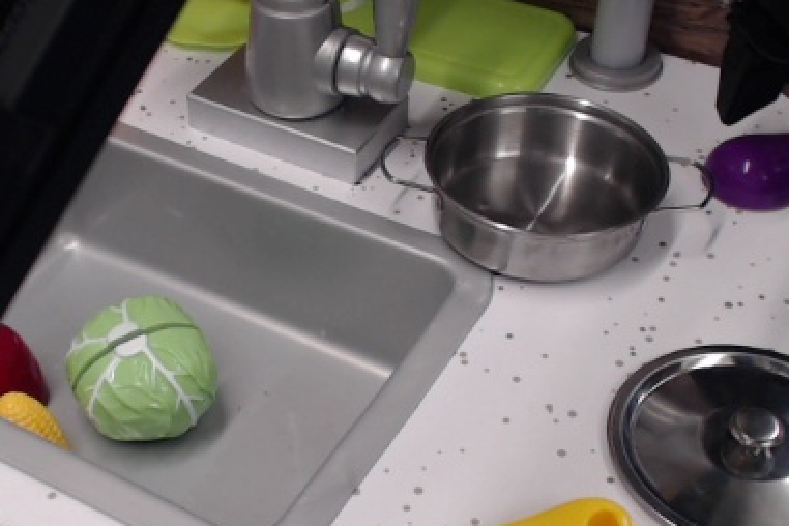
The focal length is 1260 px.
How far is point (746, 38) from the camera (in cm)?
50.2
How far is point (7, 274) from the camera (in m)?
0.189
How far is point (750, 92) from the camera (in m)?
0.532
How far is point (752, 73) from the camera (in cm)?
51.7
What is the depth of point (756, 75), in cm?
52.1
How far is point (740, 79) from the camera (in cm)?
51.8
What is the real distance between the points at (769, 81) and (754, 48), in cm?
3.7
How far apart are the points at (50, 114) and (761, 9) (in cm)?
40.0
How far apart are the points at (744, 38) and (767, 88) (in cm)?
4.3
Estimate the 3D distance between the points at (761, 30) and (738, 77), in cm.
2.3
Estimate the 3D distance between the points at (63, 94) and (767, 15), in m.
0.398
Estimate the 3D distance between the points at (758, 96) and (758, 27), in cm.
4.6
